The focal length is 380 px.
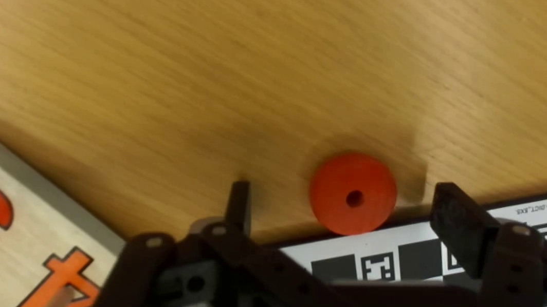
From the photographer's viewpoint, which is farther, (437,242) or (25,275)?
(437,242)

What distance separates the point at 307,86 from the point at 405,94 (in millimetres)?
41

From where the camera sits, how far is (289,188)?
164 mm

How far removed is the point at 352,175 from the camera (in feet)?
0.505

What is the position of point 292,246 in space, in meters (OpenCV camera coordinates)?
(0.008, 0.041, 0.166)

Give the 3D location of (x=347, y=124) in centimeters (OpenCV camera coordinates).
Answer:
(3.1, -1.2, 15.6)

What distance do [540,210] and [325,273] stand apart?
101mm

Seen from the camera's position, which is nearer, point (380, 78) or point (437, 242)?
point (380, 78)

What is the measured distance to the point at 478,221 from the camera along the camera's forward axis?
0.127m

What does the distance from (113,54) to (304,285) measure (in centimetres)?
10.8

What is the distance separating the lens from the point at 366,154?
156 millimetres

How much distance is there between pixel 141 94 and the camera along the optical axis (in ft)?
0.475

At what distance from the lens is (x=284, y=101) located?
15.1 cm

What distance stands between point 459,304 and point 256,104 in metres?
0.096

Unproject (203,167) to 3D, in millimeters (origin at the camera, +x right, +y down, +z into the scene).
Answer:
(-29, 6, 157)

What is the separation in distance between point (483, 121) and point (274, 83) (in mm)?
91

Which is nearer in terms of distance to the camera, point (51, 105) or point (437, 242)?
point (51, 105)

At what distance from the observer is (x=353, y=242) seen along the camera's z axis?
0.168 metres

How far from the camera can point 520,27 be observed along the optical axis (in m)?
0.149

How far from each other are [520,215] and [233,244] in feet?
0.448

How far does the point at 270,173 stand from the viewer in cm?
16.0
